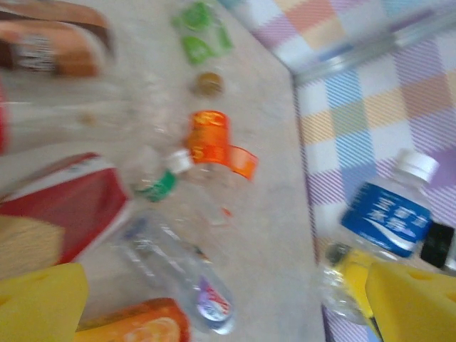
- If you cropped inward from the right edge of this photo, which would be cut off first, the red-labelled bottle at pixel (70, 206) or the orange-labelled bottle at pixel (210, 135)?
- the orange-labelled bottle
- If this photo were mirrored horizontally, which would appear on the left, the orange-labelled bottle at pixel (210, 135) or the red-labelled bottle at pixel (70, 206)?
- the orange-labelled bottle
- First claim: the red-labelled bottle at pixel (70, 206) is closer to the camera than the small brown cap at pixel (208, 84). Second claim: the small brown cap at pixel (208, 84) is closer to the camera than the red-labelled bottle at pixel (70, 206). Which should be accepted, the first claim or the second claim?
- the first claim
